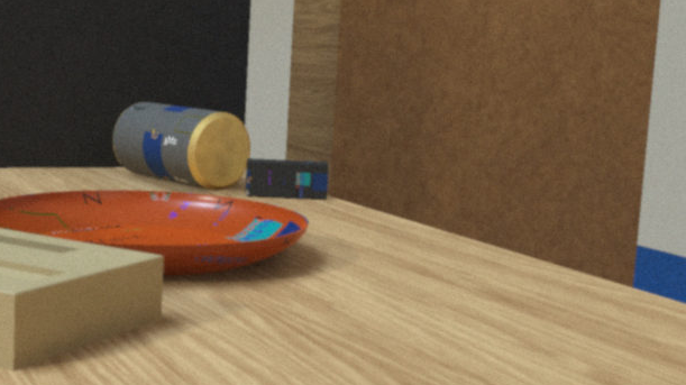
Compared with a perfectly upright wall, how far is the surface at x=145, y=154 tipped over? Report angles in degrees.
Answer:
15 deg
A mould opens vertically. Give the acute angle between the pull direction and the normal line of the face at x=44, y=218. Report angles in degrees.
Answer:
31 deg
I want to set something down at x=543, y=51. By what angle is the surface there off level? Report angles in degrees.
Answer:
90 deg
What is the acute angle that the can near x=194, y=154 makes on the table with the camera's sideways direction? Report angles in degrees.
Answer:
46 deg
